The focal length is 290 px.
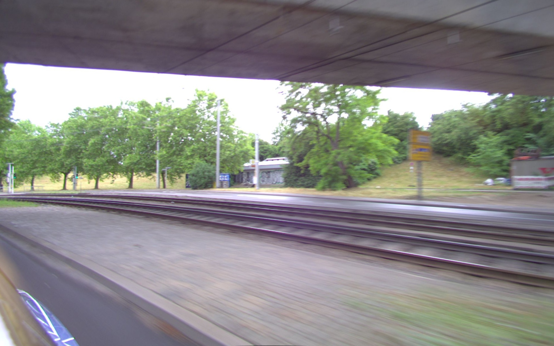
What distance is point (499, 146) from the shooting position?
34479mm

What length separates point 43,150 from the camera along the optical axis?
56.9m

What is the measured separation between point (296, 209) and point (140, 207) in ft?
27.9

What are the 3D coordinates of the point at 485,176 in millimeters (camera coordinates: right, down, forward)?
(23151, 433, 31341)

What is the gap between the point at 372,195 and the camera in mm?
23227

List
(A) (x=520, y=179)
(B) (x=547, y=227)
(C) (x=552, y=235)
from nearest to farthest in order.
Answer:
(C) (x=552, y=235), (B) (x=547, y=227), (A) (x=520, y=179)

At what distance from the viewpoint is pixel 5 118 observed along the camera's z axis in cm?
2011

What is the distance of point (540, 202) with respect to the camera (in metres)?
17.6

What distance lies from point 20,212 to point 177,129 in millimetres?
35135

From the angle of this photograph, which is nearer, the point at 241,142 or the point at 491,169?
the point at 491,169

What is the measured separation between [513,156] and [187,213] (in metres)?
39.4

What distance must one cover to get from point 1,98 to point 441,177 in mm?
45146

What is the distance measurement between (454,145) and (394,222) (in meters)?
40.9

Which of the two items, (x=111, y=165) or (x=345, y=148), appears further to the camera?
(x=111, y=165)

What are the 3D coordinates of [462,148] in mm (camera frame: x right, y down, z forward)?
(25782, -3132, 39187)

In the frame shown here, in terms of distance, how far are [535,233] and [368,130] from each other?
25203 mm

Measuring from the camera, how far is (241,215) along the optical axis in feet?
37.5

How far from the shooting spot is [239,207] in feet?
50.7

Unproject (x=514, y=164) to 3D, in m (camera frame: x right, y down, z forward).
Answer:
(29.10, -0.85, 34.66)

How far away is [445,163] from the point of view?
41.3 meters

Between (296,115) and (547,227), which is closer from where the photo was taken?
(547,227)

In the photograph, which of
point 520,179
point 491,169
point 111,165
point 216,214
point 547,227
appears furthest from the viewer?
point 111,165

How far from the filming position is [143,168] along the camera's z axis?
53177 millimetres
